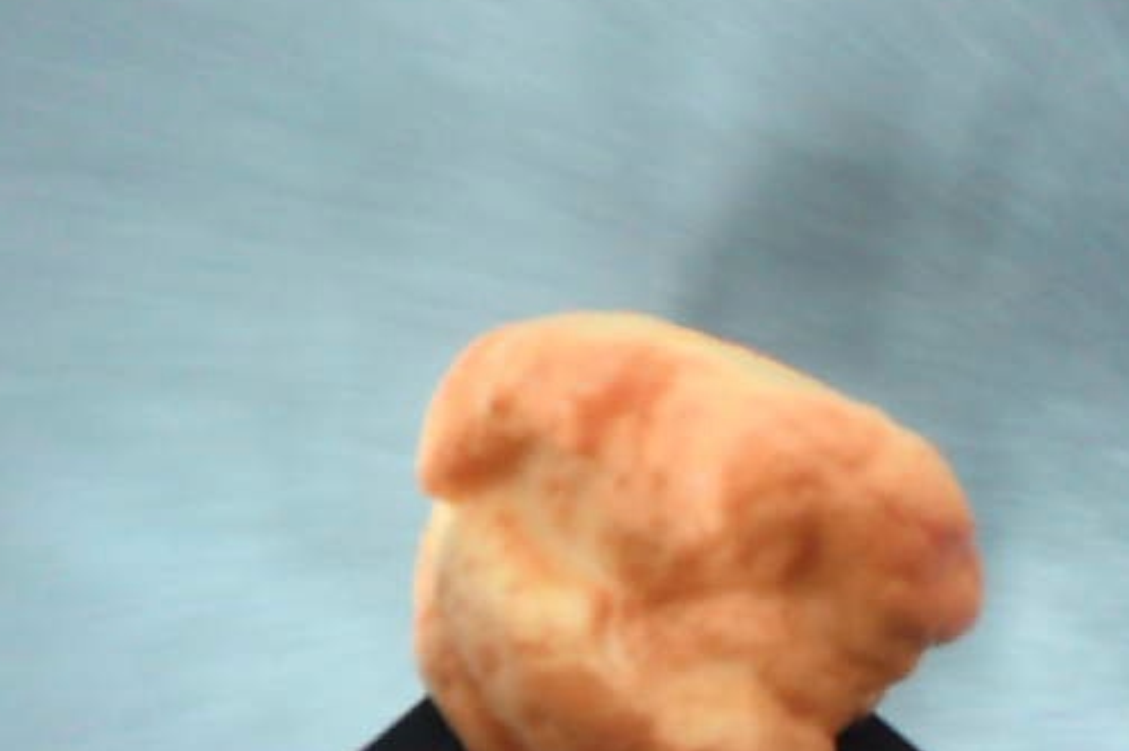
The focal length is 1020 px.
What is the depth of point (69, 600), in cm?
20.6
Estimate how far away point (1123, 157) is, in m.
0.150
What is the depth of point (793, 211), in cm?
16.2
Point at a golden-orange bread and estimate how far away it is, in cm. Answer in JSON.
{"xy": [682, 598], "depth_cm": 7.9}
